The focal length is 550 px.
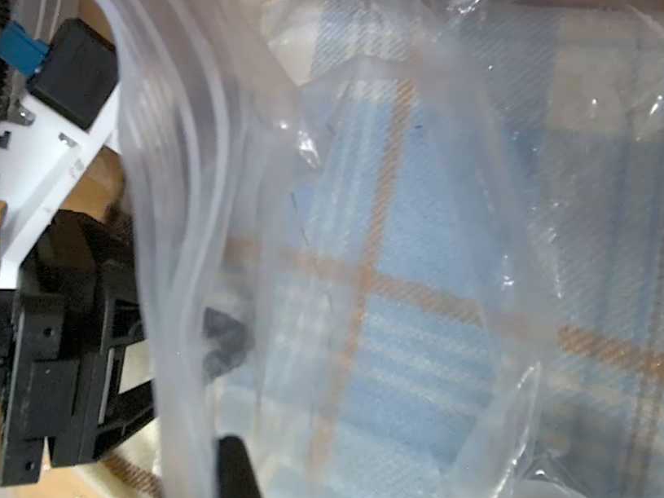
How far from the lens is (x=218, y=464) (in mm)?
89

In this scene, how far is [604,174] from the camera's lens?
215mm

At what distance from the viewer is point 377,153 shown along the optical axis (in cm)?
22.5

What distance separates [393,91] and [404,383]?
0.104m

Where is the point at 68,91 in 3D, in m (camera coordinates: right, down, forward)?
(-0.088, -0.049, 0.165)

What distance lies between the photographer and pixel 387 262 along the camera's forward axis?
221mm

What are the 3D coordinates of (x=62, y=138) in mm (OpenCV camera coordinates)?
(-91, -34, 169)

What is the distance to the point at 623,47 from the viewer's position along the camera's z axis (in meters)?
0.230

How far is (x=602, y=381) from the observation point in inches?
8.13

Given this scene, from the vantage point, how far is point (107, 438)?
7.80 inches

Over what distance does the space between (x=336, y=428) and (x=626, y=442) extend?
8.8 cm

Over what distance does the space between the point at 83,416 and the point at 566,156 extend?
0.619ft

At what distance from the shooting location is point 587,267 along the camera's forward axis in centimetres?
21.1

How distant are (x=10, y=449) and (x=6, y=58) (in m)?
0.123

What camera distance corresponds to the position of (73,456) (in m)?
0.186

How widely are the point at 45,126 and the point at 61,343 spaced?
69 millimetres

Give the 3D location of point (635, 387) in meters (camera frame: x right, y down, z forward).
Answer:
(0.088, 0.037, 0.205)

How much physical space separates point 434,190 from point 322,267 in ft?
0.164
